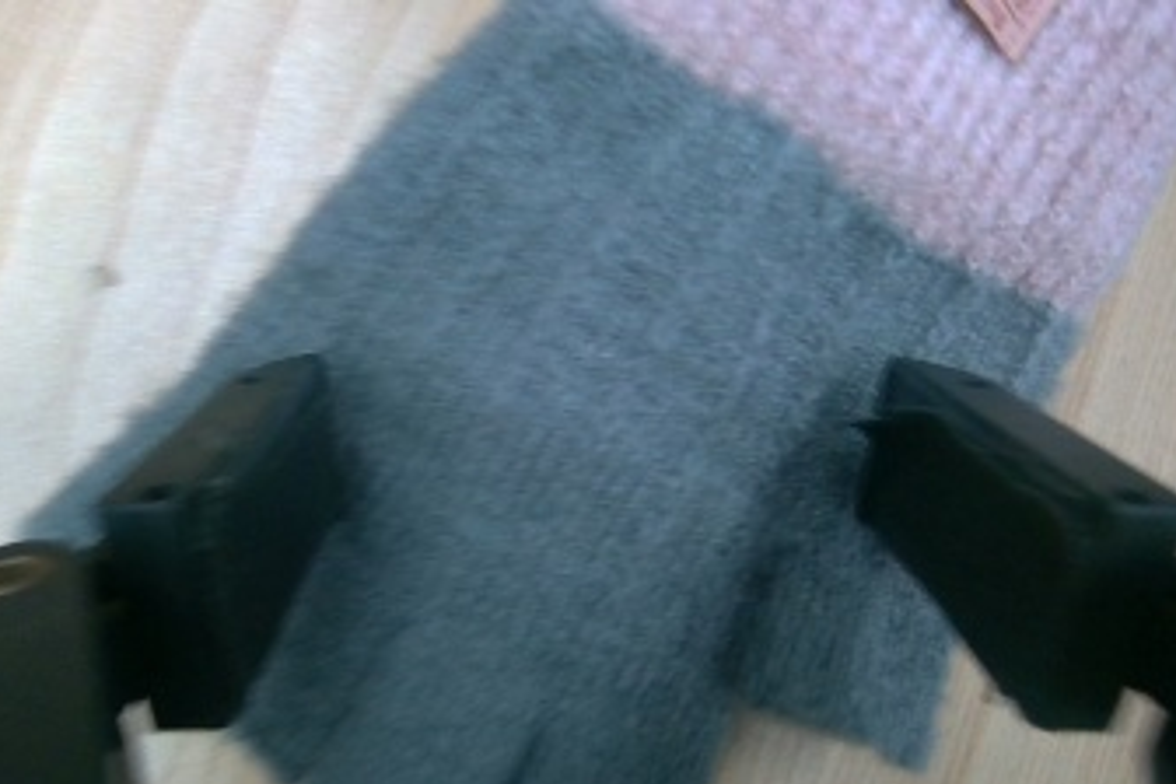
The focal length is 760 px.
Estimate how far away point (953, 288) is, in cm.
11.0
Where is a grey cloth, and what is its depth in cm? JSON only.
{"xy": [593, 285], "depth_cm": 10.5}
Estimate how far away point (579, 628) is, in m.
0.099
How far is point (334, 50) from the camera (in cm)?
12.1
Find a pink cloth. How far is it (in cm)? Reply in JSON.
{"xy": [1009, 155], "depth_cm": 12.9}
